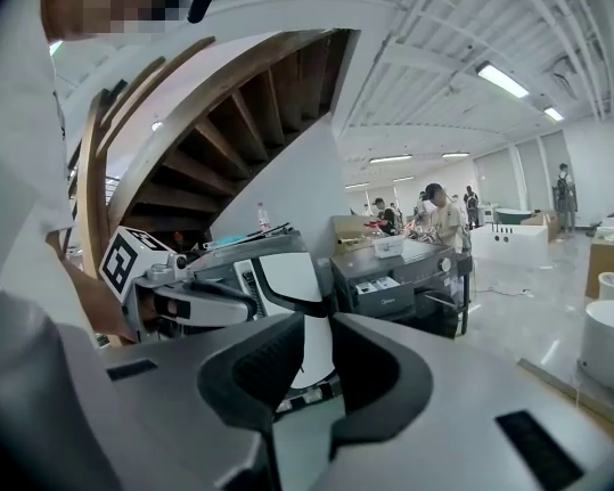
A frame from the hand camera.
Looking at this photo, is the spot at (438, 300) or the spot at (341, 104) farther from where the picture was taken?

the spot at (341, 104)

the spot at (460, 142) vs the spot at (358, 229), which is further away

the spot at (460, 142)

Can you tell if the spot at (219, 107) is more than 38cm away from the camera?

yep

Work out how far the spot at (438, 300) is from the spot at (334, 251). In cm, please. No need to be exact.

153cm

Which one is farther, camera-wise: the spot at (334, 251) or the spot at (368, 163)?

the spot at (368, 163)

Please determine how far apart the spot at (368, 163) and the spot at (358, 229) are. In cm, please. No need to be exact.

287cm

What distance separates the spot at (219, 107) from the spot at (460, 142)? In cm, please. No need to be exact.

547cm

